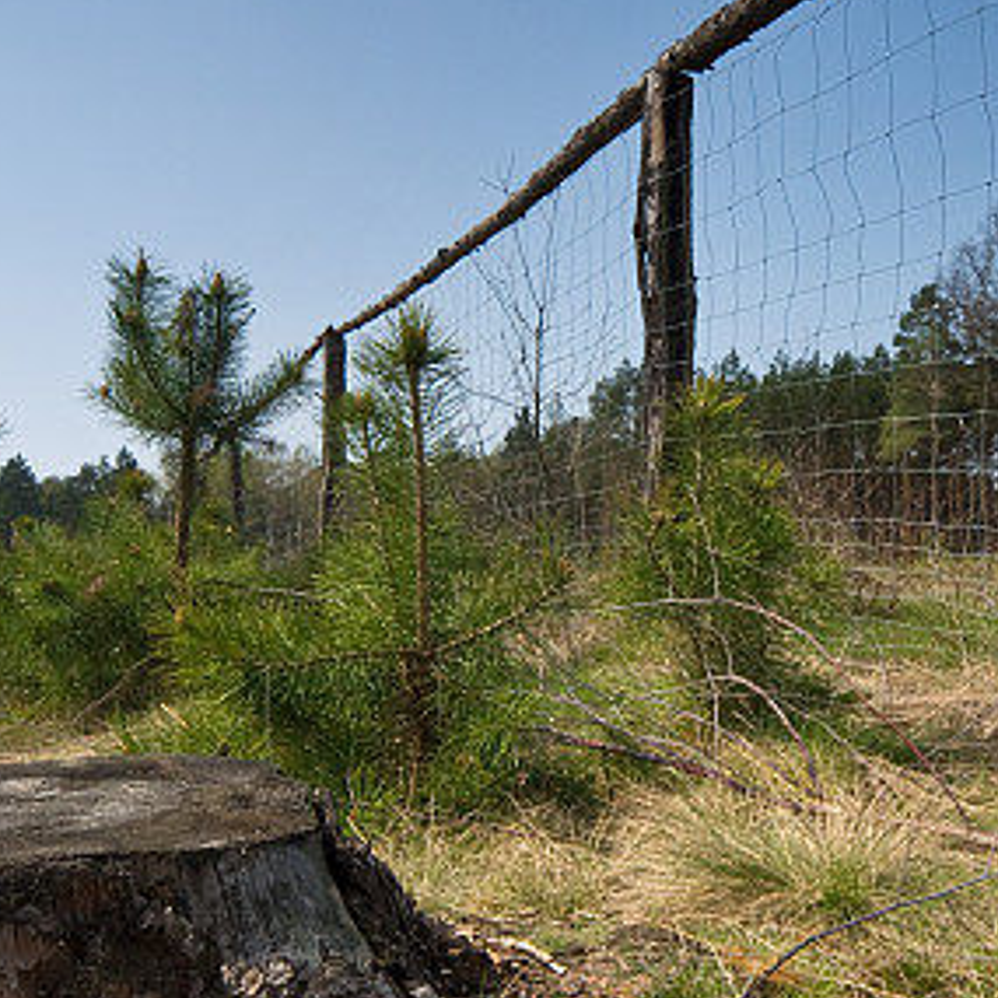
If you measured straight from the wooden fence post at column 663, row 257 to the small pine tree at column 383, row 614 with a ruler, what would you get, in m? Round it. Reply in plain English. From the wooden fence post at column 663, row 257 to the small pine tree at column 383, row 614 it is 1.8 metres.
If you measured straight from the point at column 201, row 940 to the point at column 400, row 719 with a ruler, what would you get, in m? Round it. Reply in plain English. From the point at column 201, row 940 to the point at column 400, row 719 it is 1.4 metres.
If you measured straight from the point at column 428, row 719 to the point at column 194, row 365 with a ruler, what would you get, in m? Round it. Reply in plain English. From the point at column 428, row 719 to the point at column 194, row 365 it is 2.7 metres.
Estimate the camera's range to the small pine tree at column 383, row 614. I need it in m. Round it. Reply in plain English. The small pine tree at column 383, row 614 lies at roughly 3.0 metres from the camera.
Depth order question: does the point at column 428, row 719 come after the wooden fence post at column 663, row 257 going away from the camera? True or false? false
